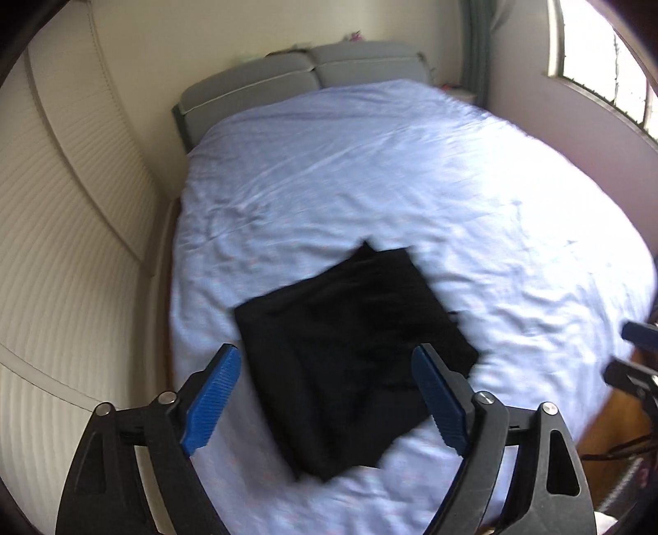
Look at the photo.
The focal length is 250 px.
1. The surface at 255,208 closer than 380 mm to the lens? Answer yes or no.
no
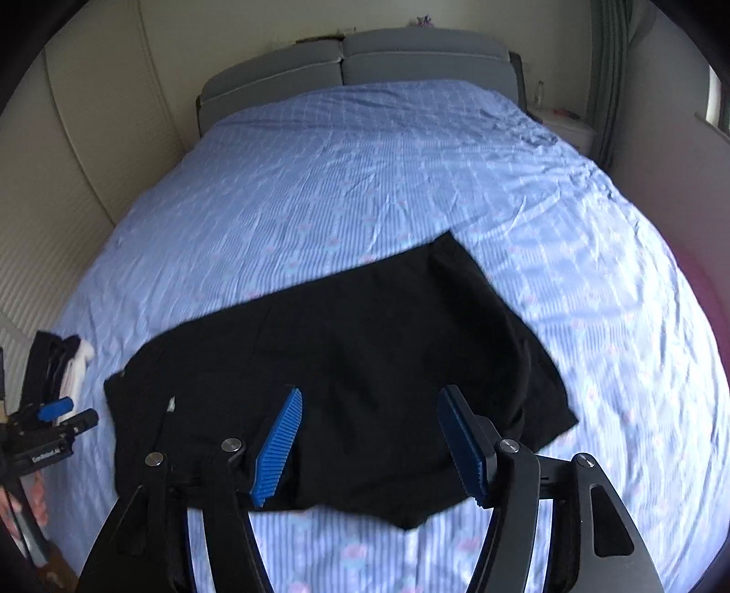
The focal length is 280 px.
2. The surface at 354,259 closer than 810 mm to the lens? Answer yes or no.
yes
